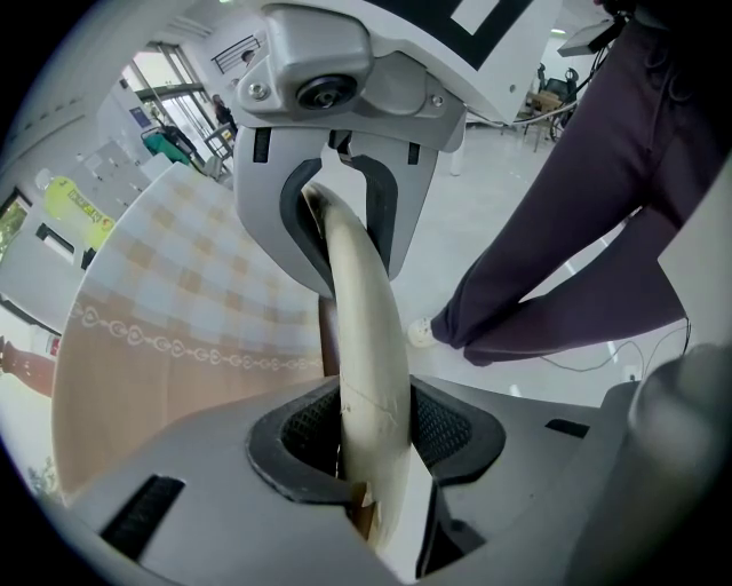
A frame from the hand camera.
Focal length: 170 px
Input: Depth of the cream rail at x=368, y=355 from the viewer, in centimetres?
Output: Approx. 7.6 centimetres.
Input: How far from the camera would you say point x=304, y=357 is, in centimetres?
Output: Approx. 30.9 centimetres.
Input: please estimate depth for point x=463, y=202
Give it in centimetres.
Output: Approx. 96.4 centimetres.
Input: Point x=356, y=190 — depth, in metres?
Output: Approx. 1.166 metres.
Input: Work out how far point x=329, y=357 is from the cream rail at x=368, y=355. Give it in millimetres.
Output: Approx. 300 millimetres.
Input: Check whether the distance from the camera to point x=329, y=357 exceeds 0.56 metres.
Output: No.
